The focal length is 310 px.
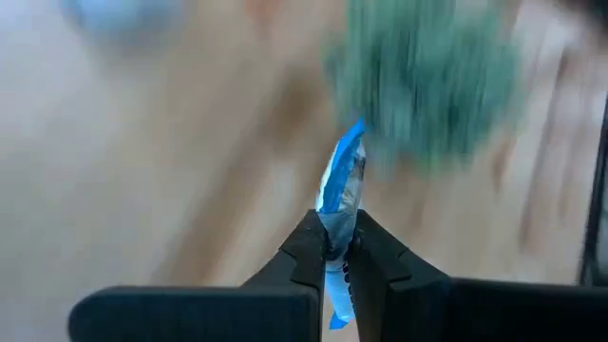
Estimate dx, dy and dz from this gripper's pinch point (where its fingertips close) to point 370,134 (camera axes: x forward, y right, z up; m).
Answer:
(0.109, 0.035, 0.047)

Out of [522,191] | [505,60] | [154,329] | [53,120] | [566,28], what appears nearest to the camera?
[154,329]

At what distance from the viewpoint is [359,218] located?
0.095m

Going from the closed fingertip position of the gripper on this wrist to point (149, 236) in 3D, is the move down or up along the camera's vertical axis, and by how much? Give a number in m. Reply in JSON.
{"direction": "down", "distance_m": 0.027}

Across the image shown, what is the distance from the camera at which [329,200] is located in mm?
90

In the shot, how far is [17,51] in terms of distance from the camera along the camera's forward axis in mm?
225

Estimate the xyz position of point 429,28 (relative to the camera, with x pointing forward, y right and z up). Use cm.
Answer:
(17.6, 7.2, 8.4)

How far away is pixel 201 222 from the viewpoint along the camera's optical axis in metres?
0.239

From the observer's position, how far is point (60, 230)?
0.686ft

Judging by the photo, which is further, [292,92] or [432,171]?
[432,171]

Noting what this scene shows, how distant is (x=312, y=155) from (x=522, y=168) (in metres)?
0.264

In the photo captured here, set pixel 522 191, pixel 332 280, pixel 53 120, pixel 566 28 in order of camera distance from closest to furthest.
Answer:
pixel 332 280
pixel 53 120
pixel 522 191
pixel 566 28

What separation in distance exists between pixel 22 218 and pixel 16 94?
90mm

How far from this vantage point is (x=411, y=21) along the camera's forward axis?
0.598 ft

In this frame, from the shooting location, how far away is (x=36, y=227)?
0.674 ft

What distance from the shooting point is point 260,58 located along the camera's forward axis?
0.940 feet

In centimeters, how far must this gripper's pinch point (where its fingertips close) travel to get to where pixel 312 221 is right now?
1.9

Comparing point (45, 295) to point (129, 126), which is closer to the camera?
point (45, 295)

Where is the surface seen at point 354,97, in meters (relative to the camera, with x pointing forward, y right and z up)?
(0.205, 0.033, 0.051)

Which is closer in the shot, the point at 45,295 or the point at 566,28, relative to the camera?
the point at 45,295

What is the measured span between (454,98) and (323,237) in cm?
14.9

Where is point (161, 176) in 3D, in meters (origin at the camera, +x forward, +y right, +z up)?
(0.237, -0.111, -0.002)

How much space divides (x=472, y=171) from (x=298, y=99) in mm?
207

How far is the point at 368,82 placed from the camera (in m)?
0.198

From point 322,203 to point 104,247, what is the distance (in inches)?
7.79

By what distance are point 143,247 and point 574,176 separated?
19.35 inches

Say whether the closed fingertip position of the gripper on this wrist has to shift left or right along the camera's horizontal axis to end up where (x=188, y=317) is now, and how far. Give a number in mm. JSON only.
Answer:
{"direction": "left", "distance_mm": 24}
